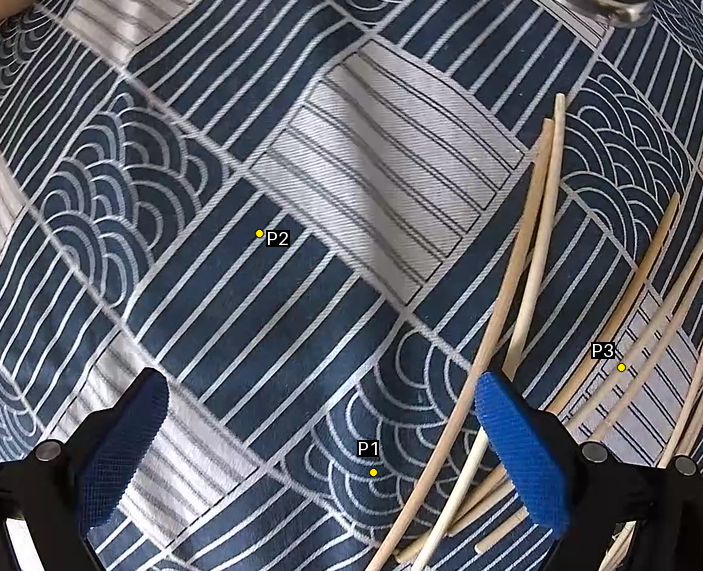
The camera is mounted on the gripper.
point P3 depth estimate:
13 cm.
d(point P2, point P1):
10 cm.
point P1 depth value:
13 cm.
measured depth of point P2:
13 cm.
